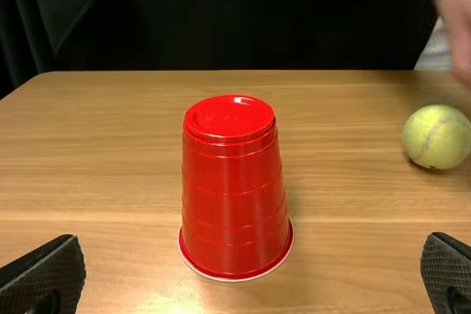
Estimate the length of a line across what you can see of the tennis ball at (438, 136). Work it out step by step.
Physical size ≈ 6.6 cm
Edge pixels: (438, 105), (438, 170)
Apparent size = 170 - 105 = 65 px
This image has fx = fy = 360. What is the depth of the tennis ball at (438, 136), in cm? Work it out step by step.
Depth = focal length · physical size / apparent size = 360 · 6.6 / 65 = 36.6 cm
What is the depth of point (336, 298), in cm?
24.8
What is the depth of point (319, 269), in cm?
26.9
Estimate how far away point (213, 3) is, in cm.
63.3
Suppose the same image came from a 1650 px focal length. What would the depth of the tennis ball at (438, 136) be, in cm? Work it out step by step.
Depth = focal length · physical size / apparent size = 1650 · 6.6 / 65 = 167.5 cm
